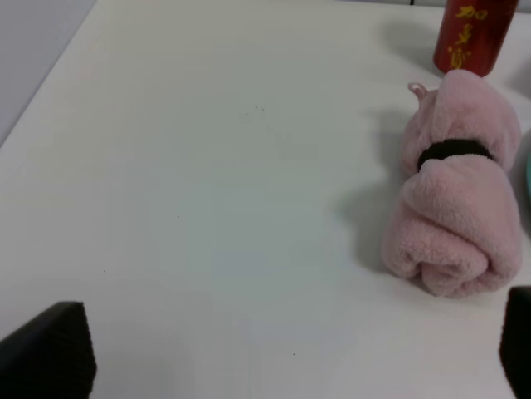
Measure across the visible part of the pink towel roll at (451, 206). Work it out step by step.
True span ≈ 17.5 cm
Endpoints: (451, 70), (451, 298)
Apparent span = 298 − 70 = 228 px
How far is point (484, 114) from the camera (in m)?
0.383
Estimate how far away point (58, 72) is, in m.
0.570
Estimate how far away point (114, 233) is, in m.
0.430
